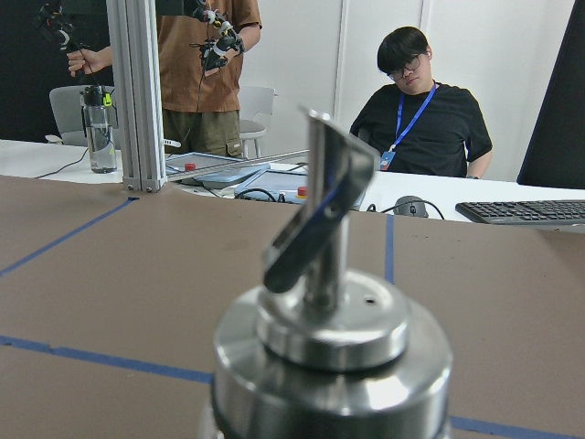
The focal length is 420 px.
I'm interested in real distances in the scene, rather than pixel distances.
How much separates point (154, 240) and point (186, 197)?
170 millimetres

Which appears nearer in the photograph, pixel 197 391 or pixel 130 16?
pixel 197 391

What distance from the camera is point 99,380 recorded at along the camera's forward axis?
303 mm

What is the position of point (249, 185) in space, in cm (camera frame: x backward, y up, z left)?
(-102.9, 8.0, 10.8)

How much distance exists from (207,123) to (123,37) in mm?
1099

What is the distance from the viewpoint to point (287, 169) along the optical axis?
4.066 feet

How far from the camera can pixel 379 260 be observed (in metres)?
0.50

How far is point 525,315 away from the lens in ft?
1.33

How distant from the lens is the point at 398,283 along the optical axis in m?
0.45

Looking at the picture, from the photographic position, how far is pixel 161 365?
0.32m

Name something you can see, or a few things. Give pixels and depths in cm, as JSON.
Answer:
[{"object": "silver spout cap", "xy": [329, 274], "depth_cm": 8.5}, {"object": "keyboard", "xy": [526, 212], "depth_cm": 94.0}, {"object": "aluminium post", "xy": [137, 91], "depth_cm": 63.4}]

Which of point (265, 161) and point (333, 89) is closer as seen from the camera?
point (265, 161)

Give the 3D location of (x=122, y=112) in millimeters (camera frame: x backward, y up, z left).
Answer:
(-649, 163, 264)

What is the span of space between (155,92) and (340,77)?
1.92 m

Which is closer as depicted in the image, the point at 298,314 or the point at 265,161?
the point at 298,314

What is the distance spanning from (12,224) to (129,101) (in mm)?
237

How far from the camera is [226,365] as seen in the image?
0.270 ft

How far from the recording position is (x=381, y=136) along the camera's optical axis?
173.7cm
